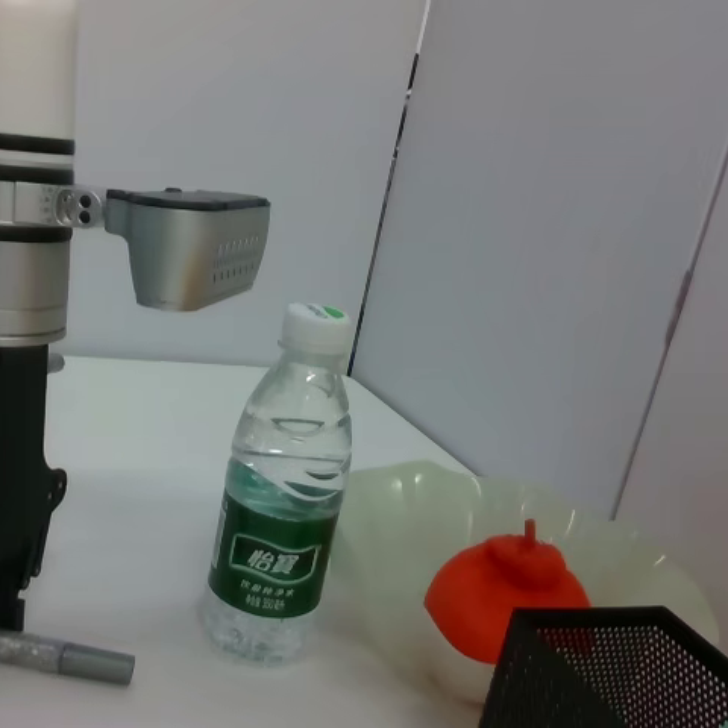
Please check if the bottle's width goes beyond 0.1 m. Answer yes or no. no
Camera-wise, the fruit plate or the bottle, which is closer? the bottle
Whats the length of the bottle around 0.179 m
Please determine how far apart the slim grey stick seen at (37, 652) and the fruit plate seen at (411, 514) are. around 0.259 m
